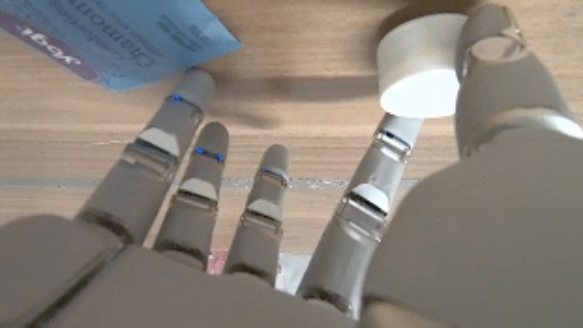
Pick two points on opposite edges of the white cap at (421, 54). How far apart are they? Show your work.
Physical span ≈ 3.2 cm
Edges: (421, 17), (421, 119)
Span in pixels = 119 − 17 = 102 px
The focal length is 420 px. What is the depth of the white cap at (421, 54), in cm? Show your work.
Distance from the camera = focal length × physical span ÷ span in pixels = 420 × 3.2 ÷ 102 = 13.2 cm
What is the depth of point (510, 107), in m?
0.083
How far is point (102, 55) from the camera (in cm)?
16.0
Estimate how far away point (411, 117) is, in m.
0.152
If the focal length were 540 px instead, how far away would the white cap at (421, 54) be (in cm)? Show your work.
Distance from the camera = focal length × physical span ÷ span in pixels = 540 × 3.2 ÷ 102 = 16.9 cm
